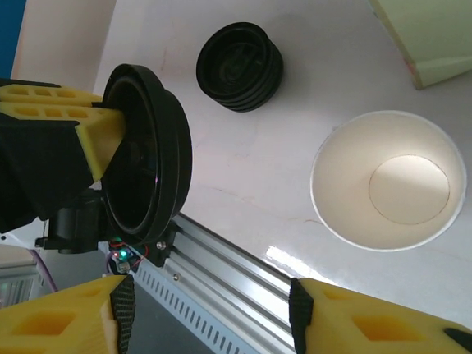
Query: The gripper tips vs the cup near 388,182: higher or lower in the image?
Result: Lower
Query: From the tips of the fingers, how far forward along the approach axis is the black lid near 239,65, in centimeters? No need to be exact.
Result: ~31 centimeters
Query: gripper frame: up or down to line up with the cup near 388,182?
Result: Down
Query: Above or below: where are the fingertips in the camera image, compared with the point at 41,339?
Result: Above
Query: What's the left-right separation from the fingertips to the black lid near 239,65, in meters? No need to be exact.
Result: Right by 0.03 meters
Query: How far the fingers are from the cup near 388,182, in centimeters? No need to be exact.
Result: ~26 centimeters
